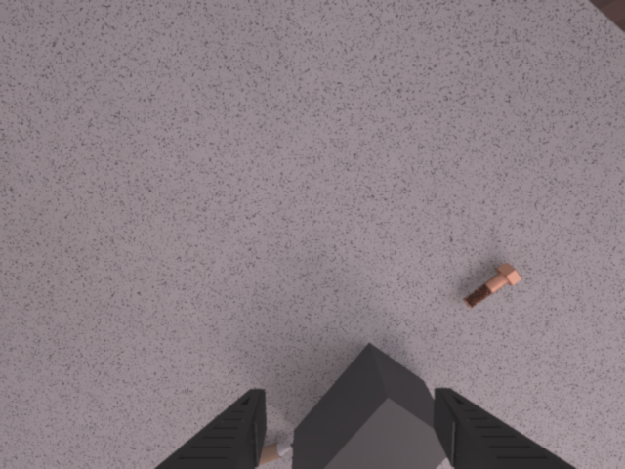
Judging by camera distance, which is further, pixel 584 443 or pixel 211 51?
pixel 584 443

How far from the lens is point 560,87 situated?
190mm

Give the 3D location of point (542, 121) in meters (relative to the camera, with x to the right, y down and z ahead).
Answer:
(0.131, -0.064, 0.193)

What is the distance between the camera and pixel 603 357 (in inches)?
8.81

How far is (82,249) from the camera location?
20.6 centimetres

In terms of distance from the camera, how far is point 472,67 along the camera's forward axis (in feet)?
0.614

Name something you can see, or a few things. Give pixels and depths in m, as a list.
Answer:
- bolt [493, 284]: 0.203 m
- block [370, 420]: 0.170 m

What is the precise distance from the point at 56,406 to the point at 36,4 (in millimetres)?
243

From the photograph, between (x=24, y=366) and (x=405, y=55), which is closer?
(x=405, y=55)

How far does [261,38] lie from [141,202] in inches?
4.53

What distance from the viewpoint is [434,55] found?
186 millimetres

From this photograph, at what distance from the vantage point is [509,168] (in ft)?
0.651

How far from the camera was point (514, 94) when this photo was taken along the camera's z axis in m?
0.190

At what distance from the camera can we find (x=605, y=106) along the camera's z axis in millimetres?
192

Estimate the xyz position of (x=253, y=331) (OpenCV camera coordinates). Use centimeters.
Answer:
(-3.8, 6.2, 21.8)

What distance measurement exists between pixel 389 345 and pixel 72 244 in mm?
206

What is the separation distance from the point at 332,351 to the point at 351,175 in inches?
4.46
